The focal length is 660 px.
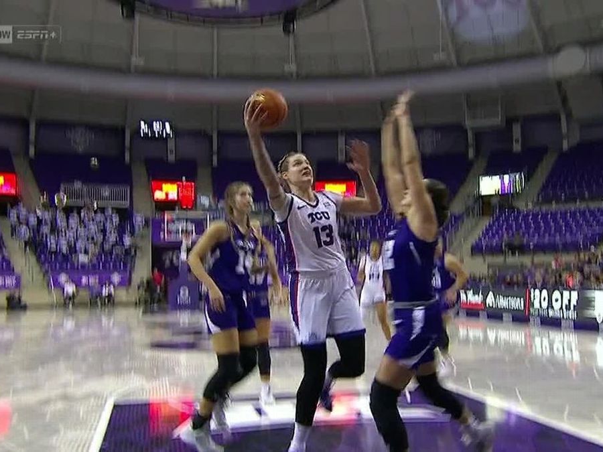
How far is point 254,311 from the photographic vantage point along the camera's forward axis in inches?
209

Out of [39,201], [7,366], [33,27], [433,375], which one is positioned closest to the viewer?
[433,375]

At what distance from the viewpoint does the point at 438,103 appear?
32.1 m

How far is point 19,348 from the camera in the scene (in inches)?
457

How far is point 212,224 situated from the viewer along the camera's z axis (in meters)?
4.87

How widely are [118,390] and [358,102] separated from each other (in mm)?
26016

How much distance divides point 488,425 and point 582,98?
2723 centimetres

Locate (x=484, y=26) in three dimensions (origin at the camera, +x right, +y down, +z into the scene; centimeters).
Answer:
(729, -795, 2625)

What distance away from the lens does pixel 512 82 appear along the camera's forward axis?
86.8 feet

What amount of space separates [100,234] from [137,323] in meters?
12.8

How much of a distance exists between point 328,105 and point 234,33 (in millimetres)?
6687

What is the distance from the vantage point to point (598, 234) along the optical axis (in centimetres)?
2403

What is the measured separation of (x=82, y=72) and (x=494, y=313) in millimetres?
19331

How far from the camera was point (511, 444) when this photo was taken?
4.69 metres

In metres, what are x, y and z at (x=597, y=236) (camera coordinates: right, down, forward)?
(10.84, 0.37, 23.99)

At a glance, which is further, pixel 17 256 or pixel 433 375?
pixel 17 256

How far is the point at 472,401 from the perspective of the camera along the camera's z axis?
626cm

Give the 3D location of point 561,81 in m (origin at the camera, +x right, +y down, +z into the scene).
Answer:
(11.36, -6.34, 28.77)

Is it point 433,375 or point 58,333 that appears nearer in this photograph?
point 433,375

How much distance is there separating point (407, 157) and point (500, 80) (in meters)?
25.0

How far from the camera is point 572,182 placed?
28.4 meters

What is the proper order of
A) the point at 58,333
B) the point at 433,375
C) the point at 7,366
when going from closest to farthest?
the point at 433,375 → the point at 7,366 → the point at 58,333

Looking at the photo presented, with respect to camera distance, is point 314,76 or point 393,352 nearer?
point 393,352
